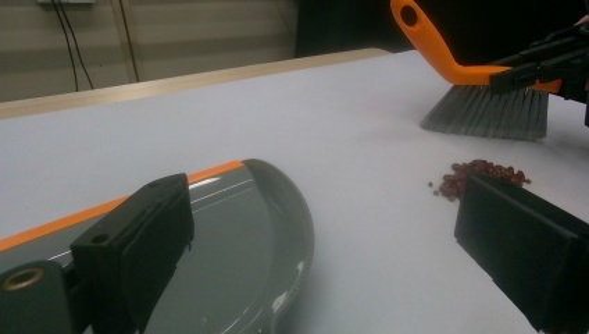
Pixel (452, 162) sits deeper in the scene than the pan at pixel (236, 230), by 98 mm.
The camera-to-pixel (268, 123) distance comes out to 332 mm.
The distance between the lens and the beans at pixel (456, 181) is 269 mm.
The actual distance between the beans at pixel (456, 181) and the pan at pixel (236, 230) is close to 197 mm.
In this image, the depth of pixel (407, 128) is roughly 354 mm.
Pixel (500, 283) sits 77 mm from the camera.
